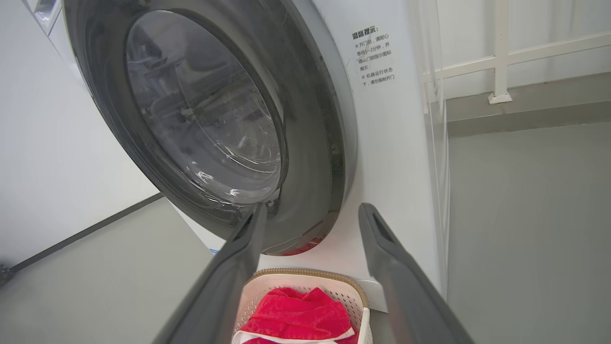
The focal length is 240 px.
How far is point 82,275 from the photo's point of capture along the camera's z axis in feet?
3.306

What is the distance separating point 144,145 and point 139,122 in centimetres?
4.8

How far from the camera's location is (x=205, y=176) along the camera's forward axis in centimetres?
47.1

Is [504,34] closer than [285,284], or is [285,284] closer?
[285,284]

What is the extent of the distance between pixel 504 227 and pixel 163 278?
1.056 m

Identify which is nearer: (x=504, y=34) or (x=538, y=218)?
(x=538, y=218)

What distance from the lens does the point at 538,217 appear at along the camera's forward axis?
1.731 ft

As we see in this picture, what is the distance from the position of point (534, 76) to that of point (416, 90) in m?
1.058

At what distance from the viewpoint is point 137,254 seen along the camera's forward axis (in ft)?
3.308

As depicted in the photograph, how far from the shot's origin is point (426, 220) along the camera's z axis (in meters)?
0.282

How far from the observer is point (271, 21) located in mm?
185

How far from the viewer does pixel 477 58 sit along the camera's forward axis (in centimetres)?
85.6

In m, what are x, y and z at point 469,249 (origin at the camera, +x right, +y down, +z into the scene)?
(0.377, 0.180, 0.529)

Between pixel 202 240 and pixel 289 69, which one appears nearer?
pixel 289 69

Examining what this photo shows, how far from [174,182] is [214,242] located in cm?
22.6

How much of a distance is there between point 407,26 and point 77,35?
1.472 feet

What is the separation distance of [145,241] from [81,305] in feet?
1.020

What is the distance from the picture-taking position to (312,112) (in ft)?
0.716

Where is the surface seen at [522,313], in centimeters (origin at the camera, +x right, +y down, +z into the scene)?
(38.4, 25.1, 39.3)

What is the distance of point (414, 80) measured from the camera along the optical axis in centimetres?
20.2

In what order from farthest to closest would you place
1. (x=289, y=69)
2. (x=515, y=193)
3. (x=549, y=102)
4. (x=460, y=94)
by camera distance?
(x=460, y=94), (x=549, y=102), (x=515, y=193), (x=289, y=69)

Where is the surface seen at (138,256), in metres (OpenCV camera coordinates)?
(-0.722, 0.369, 0.997)

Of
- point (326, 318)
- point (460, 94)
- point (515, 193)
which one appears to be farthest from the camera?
point (460, 94)
